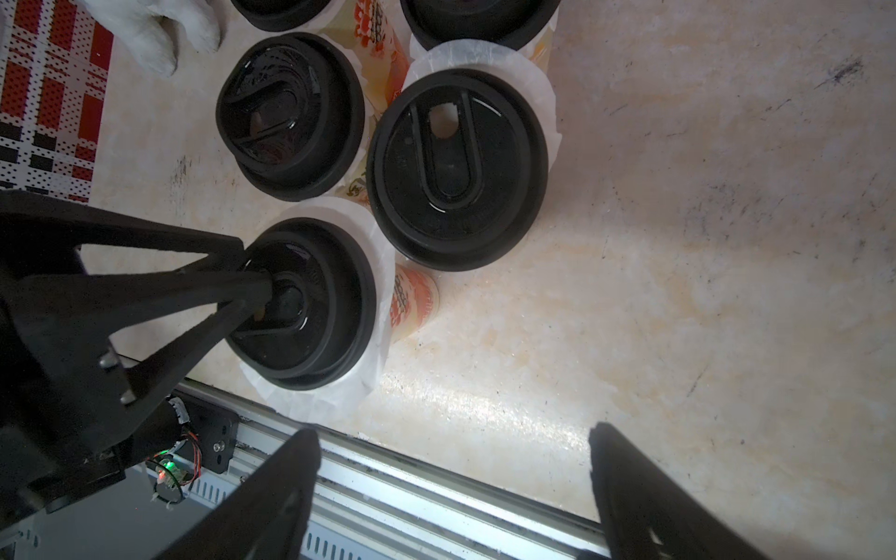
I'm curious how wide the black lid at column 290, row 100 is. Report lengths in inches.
3.2 inches
